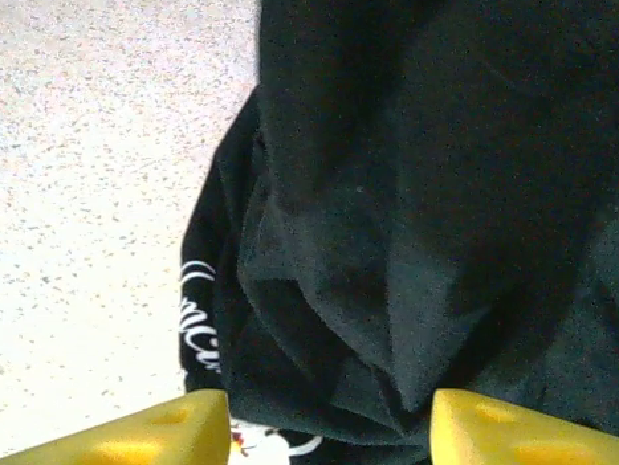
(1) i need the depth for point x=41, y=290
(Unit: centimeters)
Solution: approximately 32.4 cm
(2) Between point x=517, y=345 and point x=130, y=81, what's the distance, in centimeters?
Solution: approximately 39.4 cm
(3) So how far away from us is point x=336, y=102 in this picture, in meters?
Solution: approximately 0.095 m
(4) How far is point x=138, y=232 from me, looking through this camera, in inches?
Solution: approximately 13.5 in
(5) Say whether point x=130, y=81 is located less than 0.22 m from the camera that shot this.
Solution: nope
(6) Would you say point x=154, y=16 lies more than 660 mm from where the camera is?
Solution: nope
